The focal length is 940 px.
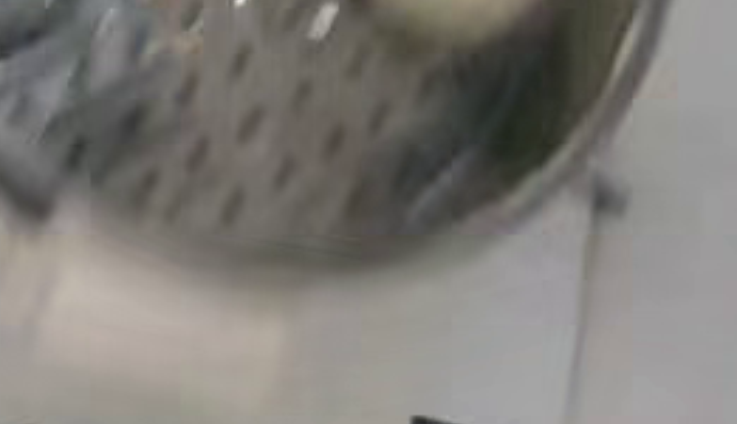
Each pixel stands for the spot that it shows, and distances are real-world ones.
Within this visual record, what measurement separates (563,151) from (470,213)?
0.04 metres

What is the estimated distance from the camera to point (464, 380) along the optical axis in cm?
56.3

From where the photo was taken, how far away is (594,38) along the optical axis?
35.4 cm

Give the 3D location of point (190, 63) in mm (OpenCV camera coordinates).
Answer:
(-66, -54, 340)

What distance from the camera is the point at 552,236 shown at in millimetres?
599

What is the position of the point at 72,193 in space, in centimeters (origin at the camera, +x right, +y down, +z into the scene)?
(-9.9, -0.6, 30.0)

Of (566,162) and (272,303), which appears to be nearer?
(272,303)

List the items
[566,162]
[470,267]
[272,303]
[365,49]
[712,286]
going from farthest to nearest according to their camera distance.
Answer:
[712,286] > [470,267] > [365,49] > [566,162] > [272,303]

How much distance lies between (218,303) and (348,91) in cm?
11.9

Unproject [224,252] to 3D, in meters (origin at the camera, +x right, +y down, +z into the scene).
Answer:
(-0.044, 0.012, 0.280)

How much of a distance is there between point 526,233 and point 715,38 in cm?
19.4

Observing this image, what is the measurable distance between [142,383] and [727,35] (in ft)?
1.46

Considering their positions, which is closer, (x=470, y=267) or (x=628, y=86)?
(x=628, y=86)

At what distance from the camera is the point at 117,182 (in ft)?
1.05

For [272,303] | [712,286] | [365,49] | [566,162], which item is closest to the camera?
[272,303]

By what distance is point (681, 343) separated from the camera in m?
0.64

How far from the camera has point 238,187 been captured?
34.4cm

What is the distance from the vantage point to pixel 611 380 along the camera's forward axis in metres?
0.61

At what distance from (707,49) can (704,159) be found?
7.2cm

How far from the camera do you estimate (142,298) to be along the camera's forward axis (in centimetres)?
27.5

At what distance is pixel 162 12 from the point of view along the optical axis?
0.34 m

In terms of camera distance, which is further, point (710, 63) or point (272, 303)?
point (710, 63)

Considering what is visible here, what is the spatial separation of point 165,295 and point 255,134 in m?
0.09
